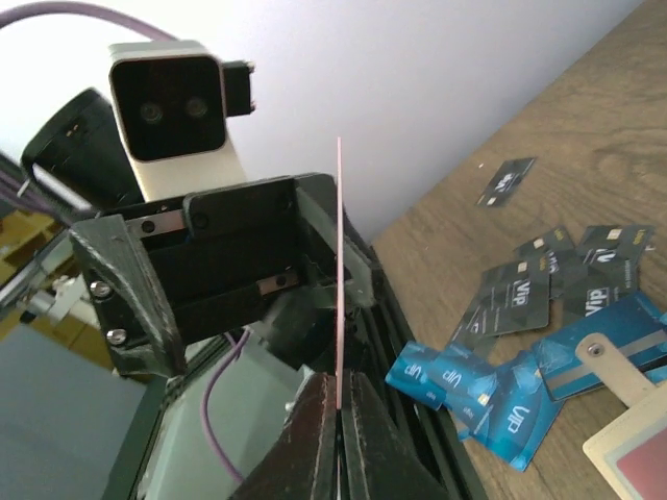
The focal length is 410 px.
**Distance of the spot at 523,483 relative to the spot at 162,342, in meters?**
0.282 m

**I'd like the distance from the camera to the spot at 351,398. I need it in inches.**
3.1 in

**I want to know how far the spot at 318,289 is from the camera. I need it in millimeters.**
197 mm

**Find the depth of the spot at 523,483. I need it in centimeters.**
28.1 cm

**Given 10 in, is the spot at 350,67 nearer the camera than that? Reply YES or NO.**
NO

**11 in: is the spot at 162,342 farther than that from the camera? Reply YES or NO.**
NO

